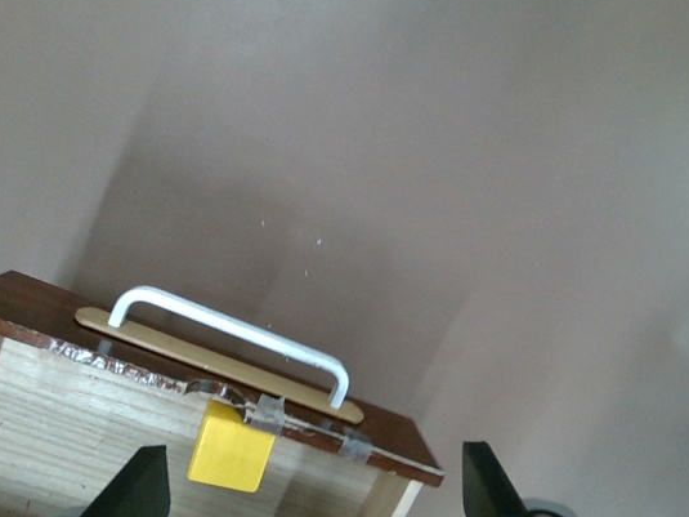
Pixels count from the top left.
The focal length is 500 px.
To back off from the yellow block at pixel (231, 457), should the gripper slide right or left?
Right.
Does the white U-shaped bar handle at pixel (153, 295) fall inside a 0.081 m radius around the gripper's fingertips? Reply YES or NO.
NO.
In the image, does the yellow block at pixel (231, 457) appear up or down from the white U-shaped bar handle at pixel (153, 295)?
Down.
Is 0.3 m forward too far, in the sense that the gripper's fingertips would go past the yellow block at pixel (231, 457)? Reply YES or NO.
YES.
